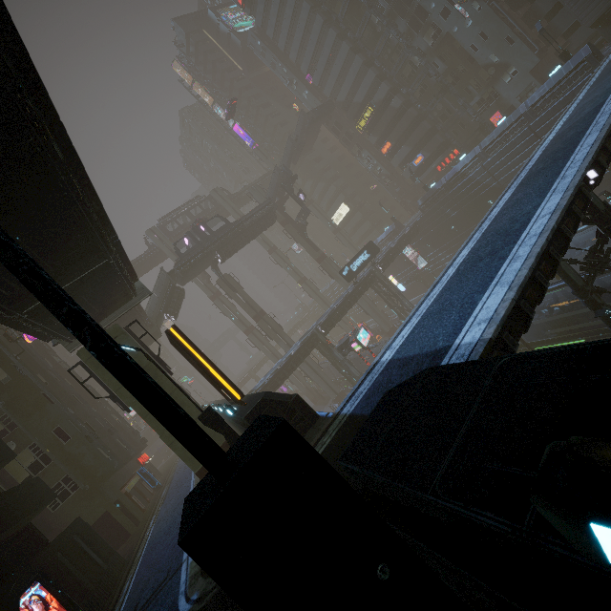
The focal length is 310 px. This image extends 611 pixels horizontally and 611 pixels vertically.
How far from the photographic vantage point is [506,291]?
7.62m

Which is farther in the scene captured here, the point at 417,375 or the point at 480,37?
the point at 480,37

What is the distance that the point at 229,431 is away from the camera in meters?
10.7

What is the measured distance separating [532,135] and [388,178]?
30148mm

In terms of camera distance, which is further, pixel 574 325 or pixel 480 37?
pixel 480 37

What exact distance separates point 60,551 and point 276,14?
7327cm

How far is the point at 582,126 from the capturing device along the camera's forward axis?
14414 mm

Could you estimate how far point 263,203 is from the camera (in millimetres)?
47000

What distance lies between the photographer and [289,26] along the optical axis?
174 feet

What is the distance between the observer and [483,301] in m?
8.10

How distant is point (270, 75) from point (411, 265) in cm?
6126

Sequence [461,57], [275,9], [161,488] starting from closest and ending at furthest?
[161,488] → [461,57] → [275,9]

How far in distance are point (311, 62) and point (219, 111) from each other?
34.7 metres

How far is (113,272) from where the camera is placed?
15.4 meters

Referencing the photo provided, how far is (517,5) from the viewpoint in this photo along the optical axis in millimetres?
37469

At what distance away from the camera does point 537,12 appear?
121 ft

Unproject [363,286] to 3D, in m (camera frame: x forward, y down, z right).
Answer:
(43.25, -2.64, 8.18)

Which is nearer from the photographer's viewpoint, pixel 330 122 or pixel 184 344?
pixel 184 344

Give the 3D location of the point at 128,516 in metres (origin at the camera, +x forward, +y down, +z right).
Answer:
(22.31, 15.44, -12.93)

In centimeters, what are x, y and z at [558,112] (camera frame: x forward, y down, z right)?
(3103, -1964, 2575)

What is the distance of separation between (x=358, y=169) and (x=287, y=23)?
32697 millimetres

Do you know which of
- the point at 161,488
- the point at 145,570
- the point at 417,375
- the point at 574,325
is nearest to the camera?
the point at 417,375

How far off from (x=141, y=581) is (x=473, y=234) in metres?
20.1
